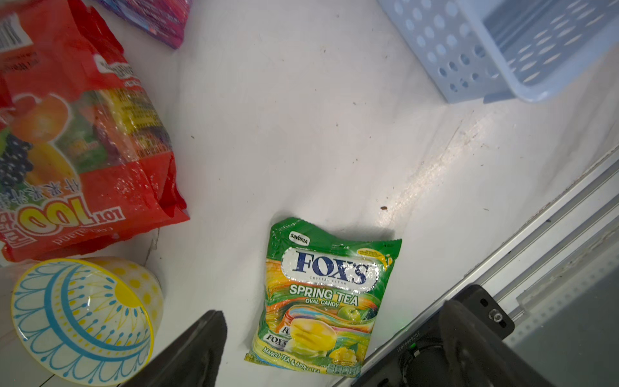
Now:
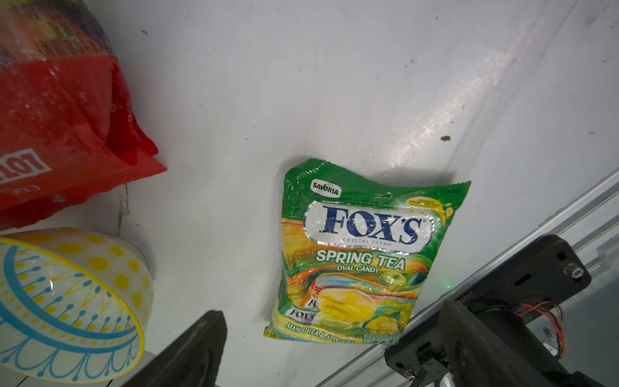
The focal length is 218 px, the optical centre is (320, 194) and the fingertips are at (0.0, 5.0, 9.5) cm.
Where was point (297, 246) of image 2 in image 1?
[276, 280]
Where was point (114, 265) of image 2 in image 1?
[143, 286]
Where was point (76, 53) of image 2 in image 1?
[154, 153]
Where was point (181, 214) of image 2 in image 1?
[193, 251]
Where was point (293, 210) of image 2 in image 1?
[275, 253]
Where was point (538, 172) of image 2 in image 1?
[454, 234]
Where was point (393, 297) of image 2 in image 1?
[350, 329]
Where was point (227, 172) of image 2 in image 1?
[230, 223]
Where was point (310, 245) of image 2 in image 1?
[285, 281]
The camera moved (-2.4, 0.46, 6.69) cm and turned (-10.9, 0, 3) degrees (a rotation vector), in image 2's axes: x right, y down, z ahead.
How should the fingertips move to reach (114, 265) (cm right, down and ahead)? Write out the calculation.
Match in image 1: (143, 286)
Lens distortion: small
Without the rotation = (143, 286) rotated by (10.9, 0, -3) degrees = (158, 249)
Parallax in x = 158 − 114 = 44 px
Pixels from centre = 158 − 320 = -162 px
Depth = (focal length × move right − pixels from centre × move ahead) / parallax = (218 × (-2.4) − (-162) × 6.69) / 44 = (-523.2 − (-1083.78)) / 44 = 560.58 / 44 = 12.7 cm
Right of the camera ≈ -12.0 cm
Down from the camera ≈ 3.9 cm
Offset = (right, down, depth) − fingertips = (-12.0, 3.9, 12.7) − (0.0, 5.0, 9.5) = (-12.0, -1.1, 3.2) cm
Between the fingers? no
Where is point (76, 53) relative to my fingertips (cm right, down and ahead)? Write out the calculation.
Match in image 1: (154, 153)
Lens distortion: small
Without the rotation = (154, 153) rotated by (10.9, 0, -3) degrees = (142, 117)
Parallax in x = 142 − 76 = 66 px
Pixels from centre = 142 − 320 = -178 px
Depth = (focal length × move right − pixels from centre × move ahead) / parallax = (218 × (-2.4) − (-178) × 6.69) / 66 = (-523.2 − (-1190.82)) / 66 = 667.62 / 66 = 10.1 cm
Right of the camera ≈ -11.3 cm
Down from the camera ≈ -6.1 cm
Offset = (right, down, depth) − fingertips = (-11.3, -6.1, 10.1) − (0.0, 5.0, 9.5) = (-11.3, -11.1, 0.6) cm
Between the fingers? no
